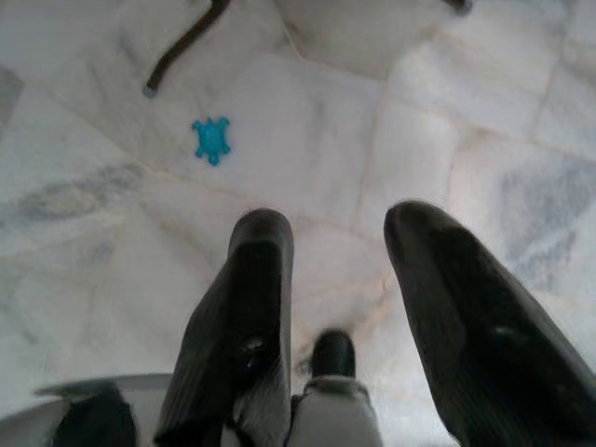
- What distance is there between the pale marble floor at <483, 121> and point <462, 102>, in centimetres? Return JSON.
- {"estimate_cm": 5.0}
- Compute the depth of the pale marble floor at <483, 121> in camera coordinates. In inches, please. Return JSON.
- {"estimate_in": 25.9}
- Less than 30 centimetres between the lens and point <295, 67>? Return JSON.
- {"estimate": false}
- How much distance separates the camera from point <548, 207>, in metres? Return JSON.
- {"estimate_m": 0.632}
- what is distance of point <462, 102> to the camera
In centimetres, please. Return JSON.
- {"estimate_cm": 66.4}
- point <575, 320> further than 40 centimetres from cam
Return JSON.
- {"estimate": true}
